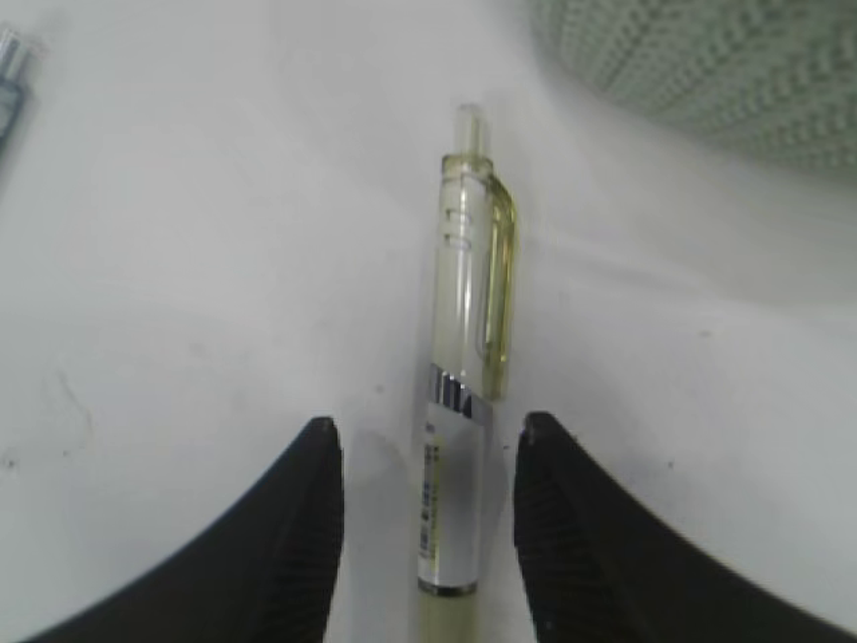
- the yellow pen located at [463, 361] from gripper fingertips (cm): 1.6
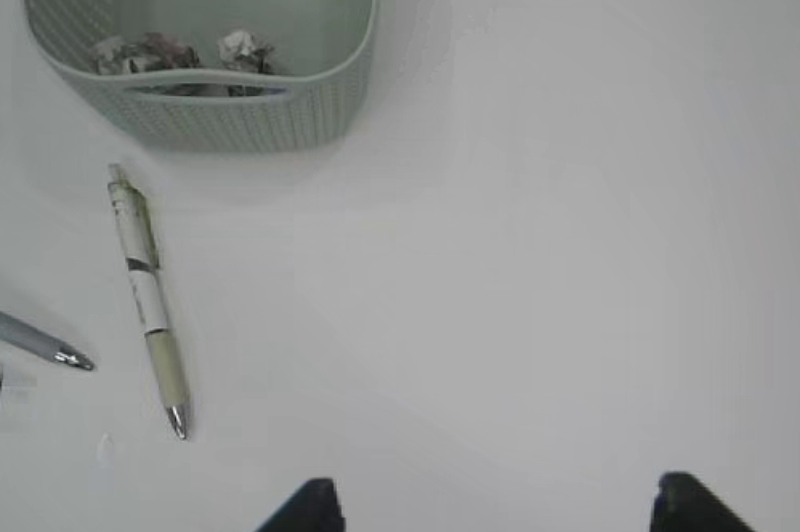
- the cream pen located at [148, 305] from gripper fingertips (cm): 33.0
